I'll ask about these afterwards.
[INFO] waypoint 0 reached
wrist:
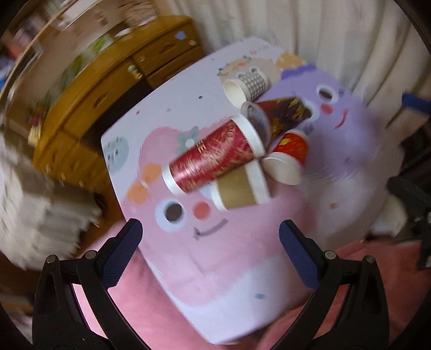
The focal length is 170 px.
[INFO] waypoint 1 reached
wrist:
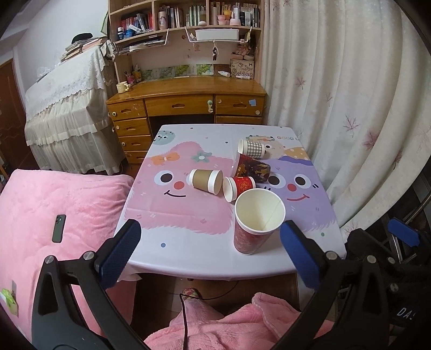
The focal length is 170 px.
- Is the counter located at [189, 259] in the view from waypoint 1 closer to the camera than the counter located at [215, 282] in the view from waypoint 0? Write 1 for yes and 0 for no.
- 0
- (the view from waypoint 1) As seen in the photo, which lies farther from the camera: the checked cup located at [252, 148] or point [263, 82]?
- point [263, 82]
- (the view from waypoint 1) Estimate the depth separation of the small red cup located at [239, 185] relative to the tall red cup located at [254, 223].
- around 149 millimeters
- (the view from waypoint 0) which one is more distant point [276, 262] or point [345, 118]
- point [345, 118]
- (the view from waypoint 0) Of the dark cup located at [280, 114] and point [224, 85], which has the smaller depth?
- the dark cup located at [280, 114]
